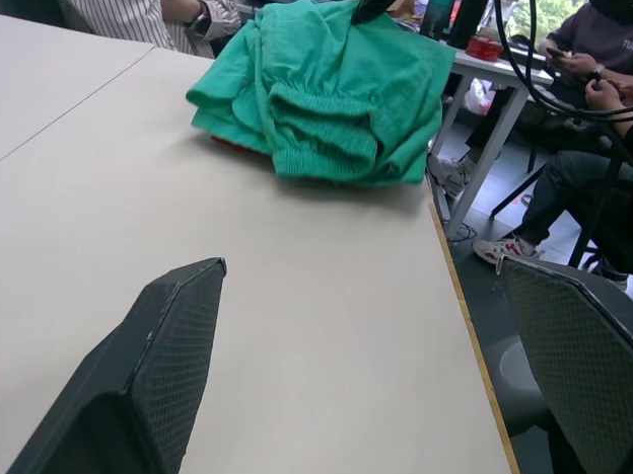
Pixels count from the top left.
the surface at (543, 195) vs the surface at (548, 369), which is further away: the surface at (543, 195)
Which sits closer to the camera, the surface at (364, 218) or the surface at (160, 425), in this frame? the surface at (160, 425)
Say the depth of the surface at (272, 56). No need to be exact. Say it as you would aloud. thirty-eight centimetres
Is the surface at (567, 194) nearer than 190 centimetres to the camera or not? yep
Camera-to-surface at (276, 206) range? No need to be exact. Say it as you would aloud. thirty-three centimetres
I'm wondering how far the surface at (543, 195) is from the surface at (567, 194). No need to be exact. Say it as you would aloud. nine centimetres
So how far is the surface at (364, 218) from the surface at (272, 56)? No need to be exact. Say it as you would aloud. eighteen centimetres
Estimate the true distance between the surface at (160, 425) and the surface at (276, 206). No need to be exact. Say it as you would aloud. twenty-eight centimetres
